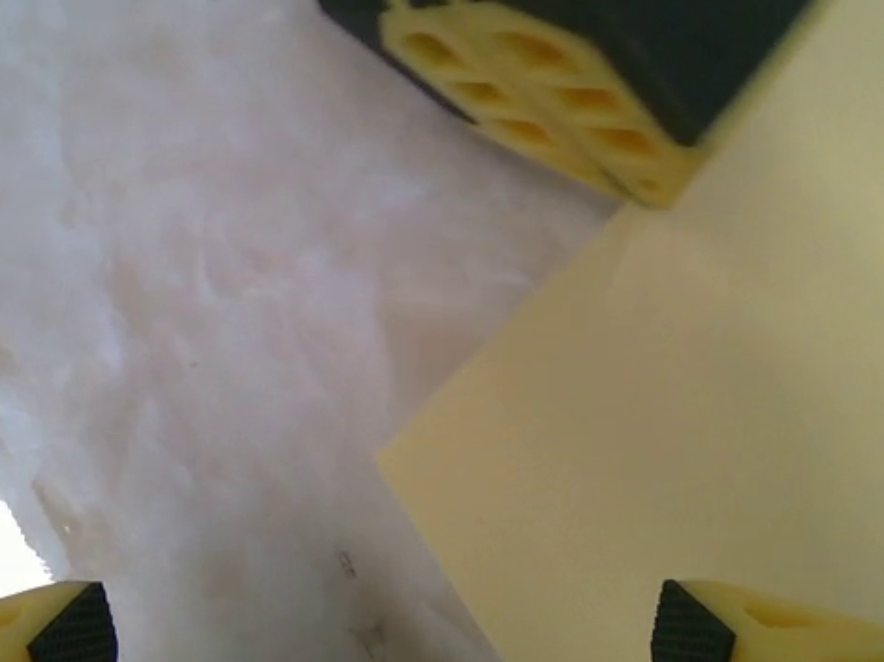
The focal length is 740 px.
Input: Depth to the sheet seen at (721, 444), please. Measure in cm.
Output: 15.3 cm.
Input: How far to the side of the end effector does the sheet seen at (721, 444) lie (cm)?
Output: 7.0 cm right.
